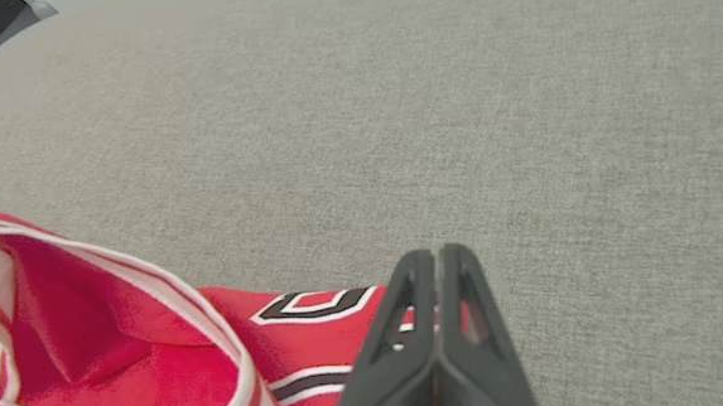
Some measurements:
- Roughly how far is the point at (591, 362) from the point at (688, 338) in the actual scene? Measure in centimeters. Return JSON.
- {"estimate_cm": 2.7}
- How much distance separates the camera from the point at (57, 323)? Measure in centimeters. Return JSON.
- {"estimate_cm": 19.9}
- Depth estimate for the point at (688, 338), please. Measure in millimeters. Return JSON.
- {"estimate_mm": 162}
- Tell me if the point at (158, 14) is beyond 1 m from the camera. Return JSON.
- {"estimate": false}
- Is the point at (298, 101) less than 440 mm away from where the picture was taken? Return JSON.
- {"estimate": true}
